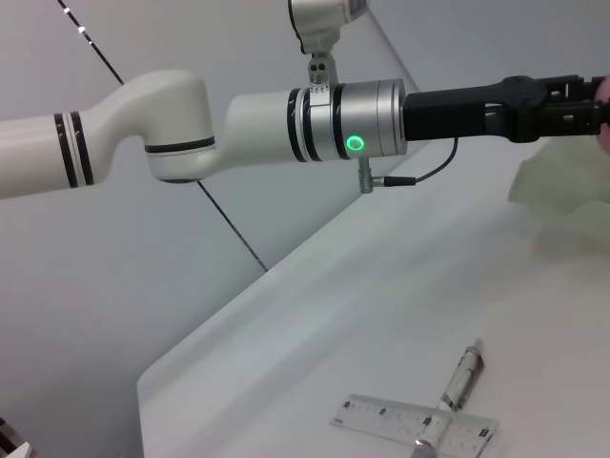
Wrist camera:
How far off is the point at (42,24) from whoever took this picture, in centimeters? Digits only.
74.4

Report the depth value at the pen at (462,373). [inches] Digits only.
15.4

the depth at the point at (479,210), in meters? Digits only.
0.612

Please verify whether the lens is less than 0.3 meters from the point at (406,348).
Nope

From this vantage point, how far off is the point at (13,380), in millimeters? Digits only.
759

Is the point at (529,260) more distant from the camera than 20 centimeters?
Yep

